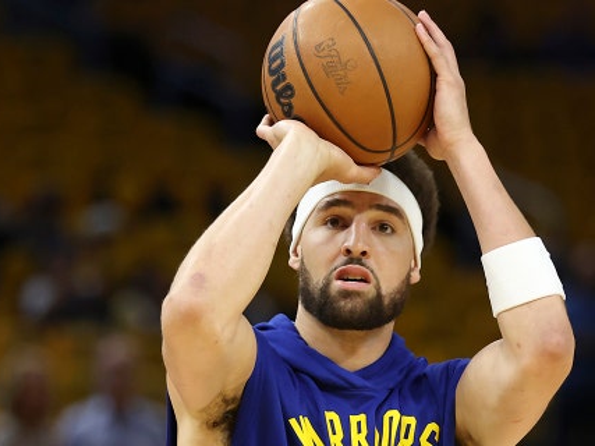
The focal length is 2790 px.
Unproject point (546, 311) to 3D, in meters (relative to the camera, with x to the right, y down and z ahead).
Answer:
(0.65, 0.23, 7.26)

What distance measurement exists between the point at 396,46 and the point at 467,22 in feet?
77.9

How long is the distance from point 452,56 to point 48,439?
621 centimetres

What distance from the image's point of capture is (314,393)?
24.2ft

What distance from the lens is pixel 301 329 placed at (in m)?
7.77

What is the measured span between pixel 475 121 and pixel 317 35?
20.3m

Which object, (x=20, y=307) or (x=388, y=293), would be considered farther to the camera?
(x=20, y=307)

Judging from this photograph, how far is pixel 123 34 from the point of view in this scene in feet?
92.6

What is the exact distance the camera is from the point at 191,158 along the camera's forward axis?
2498 cm

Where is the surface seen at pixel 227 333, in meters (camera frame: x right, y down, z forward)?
(-0.17, 0.27, 6.74)

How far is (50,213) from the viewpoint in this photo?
65.3 ft

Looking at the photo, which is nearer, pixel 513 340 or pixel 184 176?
pixel 513 340

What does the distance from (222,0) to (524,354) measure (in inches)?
950

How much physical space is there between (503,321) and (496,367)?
132 millimetres

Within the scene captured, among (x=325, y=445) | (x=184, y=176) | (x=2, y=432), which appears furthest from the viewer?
(x=184, y=176)

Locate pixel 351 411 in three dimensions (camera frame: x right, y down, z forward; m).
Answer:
(0.14, 0.50, 7.33)

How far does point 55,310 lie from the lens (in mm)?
18152

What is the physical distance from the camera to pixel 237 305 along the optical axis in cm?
672

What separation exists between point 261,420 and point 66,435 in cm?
666

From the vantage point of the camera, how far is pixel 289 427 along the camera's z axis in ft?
23.5

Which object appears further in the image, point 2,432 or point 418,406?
point 2,432

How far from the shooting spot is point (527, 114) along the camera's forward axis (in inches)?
1113

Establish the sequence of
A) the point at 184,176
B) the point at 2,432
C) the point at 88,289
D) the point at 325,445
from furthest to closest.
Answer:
the point at 184,176, the point at 88,289, the point at 2,432, the point at 325,445
